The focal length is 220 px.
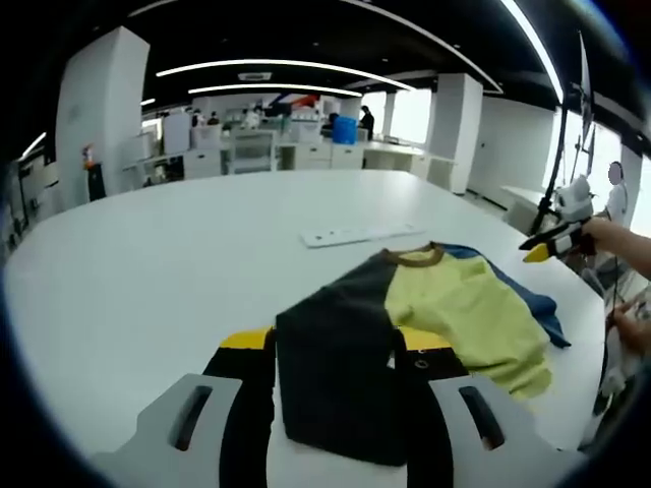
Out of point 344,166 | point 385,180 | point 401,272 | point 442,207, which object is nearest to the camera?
point 401,272

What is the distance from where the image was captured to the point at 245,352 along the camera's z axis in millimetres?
79

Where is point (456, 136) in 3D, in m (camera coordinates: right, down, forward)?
(2.327, -1.948, 3.320)

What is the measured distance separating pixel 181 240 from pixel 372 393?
0.419 meters

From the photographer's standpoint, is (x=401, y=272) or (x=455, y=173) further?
(x=455, y=173)

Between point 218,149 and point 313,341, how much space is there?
2104 millimetres

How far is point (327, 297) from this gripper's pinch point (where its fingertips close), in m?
0.151

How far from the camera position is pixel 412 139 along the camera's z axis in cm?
481.9

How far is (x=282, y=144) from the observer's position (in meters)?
2.023

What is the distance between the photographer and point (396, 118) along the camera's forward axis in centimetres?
519.6

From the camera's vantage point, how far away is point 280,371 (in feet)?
0.580

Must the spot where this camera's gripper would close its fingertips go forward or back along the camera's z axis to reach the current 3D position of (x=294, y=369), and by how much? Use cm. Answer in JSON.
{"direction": "forward", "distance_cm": 5.6}

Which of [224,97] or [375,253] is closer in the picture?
[375,253]

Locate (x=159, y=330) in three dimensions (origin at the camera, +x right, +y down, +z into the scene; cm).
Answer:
(-21.4, 11.3, 18.0)

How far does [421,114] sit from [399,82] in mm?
1088

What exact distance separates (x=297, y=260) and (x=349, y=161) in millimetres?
2215

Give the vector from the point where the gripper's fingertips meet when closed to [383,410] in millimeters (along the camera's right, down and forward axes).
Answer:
(47, 102, 19)

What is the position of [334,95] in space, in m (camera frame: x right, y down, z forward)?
(-0.008, -4.556, 5.772)

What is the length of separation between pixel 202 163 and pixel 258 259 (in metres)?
1.938

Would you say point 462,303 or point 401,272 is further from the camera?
point 401,272

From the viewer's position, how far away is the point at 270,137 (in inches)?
73.14

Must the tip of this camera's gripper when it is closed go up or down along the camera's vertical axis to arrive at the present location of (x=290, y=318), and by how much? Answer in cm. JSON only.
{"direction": "down", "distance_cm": 4.3}

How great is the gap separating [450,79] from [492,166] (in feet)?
6.782

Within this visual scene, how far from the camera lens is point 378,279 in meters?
0.313

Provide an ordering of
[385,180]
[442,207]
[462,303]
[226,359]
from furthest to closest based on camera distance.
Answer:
1. [385,180]
2. [442,207]
3. [462,303]
4. [226,359]

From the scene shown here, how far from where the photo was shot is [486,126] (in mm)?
3471

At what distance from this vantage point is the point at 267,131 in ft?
5.869
